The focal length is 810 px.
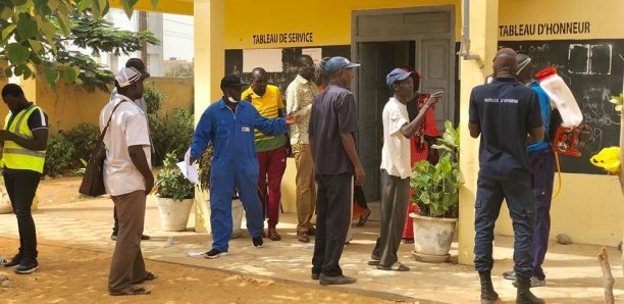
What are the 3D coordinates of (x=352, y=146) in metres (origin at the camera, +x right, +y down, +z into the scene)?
(0.32, -0.04, 6.36)

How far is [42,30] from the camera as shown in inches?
222

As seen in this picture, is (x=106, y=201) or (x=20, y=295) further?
(x=106, y=201)

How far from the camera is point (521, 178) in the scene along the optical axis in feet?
18.6

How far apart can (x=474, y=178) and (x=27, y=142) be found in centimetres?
390

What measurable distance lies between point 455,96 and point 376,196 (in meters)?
1.96

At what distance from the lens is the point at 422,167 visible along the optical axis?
7.47 meters

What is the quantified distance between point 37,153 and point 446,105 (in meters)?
4.50

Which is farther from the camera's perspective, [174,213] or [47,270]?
[174,213]

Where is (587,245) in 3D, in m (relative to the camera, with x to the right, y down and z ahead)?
(2.81, 0.95, 8.24)

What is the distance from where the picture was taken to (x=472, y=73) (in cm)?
685

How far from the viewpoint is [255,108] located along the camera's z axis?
8008mm

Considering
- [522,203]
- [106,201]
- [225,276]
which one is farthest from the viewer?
[106,201]

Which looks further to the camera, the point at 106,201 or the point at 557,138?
the point at 106,201

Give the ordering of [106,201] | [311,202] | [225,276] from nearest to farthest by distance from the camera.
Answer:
[225,276]
[311,202]
[106,201]

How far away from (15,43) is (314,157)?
2.46 m

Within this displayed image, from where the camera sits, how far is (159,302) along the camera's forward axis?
6305 millimetres

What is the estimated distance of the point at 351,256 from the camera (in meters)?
7.74

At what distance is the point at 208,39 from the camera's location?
8.76 m

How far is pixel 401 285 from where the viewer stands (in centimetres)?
653

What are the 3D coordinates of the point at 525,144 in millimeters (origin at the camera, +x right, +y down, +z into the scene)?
(1506, -54, 5695)

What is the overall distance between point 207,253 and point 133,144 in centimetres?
188

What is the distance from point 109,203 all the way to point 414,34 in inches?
213
